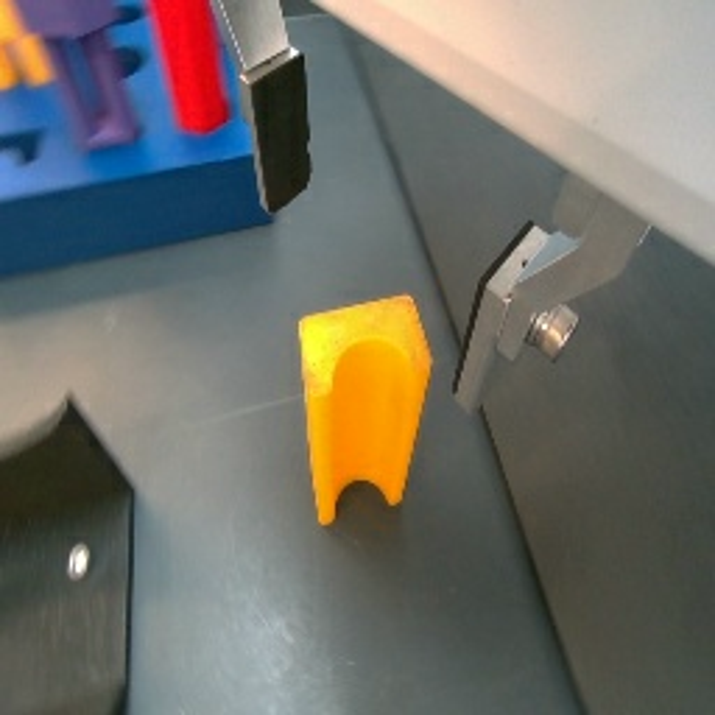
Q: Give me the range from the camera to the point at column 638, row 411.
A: approximately 20 centimeters
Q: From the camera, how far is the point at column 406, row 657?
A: approximately 21 centimeters
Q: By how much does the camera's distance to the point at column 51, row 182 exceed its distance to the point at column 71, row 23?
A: approximately 4 centimeters
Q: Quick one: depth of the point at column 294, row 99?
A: approximately 12 centimeters
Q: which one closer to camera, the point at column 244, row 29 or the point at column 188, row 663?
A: the point at column 244, row 29
